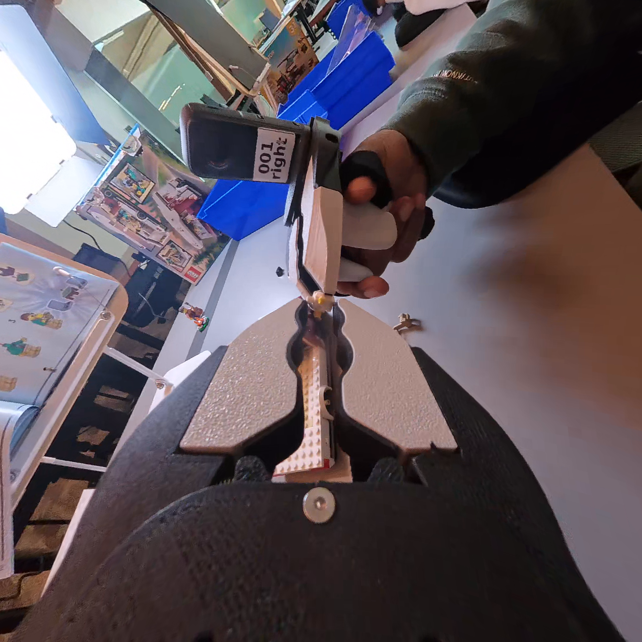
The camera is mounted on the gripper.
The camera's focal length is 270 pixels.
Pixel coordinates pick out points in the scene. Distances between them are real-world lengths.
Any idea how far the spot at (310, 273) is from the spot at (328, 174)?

2.2 inches

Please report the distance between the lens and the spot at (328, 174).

5.8 inches

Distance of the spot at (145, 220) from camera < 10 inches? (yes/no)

no

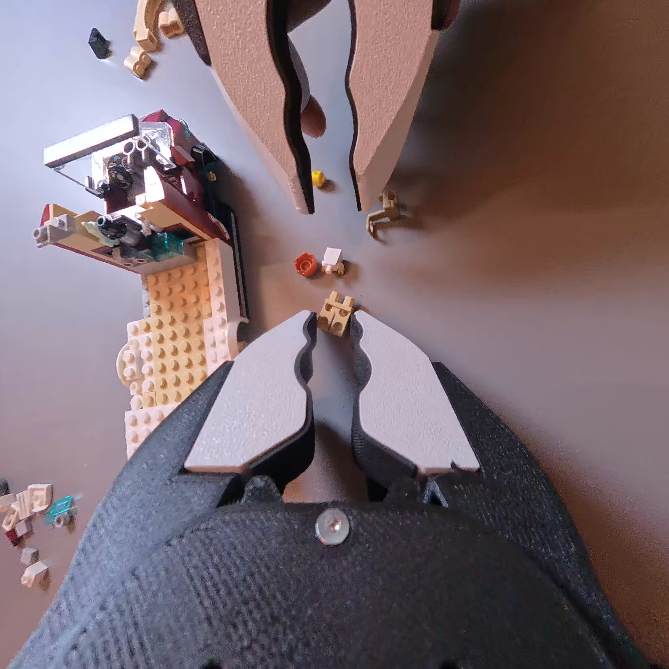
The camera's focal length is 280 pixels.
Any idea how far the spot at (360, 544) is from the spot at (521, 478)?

1.6 inches

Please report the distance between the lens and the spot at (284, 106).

3.8 inches

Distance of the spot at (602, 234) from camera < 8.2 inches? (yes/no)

yes

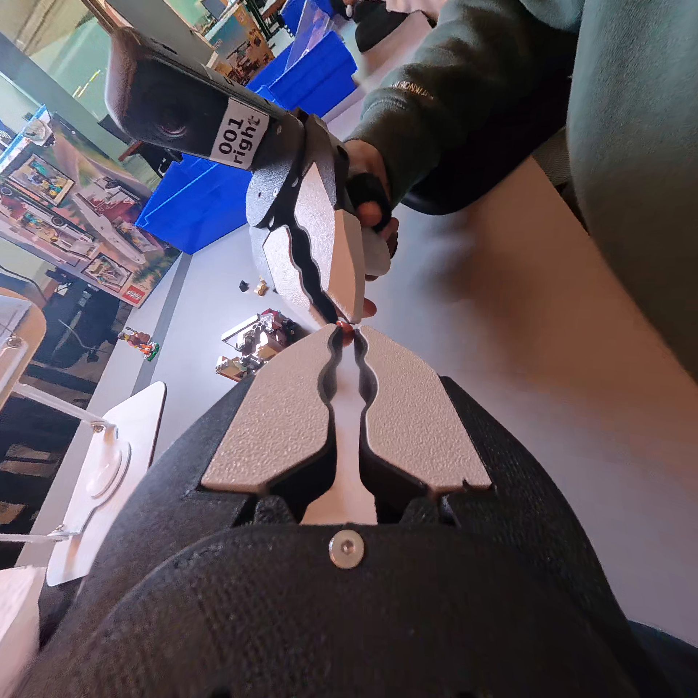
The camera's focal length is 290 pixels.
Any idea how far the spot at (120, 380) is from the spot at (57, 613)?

12.4 inches

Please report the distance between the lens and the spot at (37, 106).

142.4 inches

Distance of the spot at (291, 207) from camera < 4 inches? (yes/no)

no

